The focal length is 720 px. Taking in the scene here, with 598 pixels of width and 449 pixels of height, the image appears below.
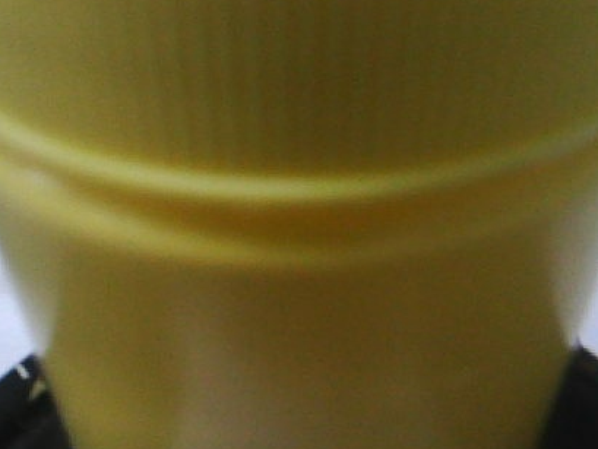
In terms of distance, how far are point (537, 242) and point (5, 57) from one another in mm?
74

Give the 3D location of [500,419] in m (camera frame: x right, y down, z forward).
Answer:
(0.024, 0.023, 0.087)

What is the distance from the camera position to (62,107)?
0.285ft

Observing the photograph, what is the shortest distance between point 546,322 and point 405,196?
0.085ft

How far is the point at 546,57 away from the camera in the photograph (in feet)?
0.32

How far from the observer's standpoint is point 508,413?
88mm

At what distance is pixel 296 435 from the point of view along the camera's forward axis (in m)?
0.07

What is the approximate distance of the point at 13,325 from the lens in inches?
8.64

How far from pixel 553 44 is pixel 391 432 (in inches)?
2.19

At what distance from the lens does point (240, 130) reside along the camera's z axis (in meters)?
0.08

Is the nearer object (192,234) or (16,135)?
(192,234)

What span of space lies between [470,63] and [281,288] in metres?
0.04

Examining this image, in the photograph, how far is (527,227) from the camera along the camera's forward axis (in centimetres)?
9.8

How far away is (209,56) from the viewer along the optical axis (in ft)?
0.24

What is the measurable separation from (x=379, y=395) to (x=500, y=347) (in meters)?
0.02

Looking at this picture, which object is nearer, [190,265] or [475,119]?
[190,265]

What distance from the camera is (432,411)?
0.256ft

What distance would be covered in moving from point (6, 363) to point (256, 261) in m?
0.17

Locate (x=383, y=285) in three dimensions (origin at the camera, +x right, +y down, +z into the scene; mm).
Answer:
(8, 6, 72)

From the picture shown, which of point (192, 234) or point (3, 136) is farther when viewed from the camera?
point (3, 136)

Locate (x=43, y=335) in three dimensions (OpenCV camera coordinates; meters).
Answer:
(-0.030, 0.013, 0.085)
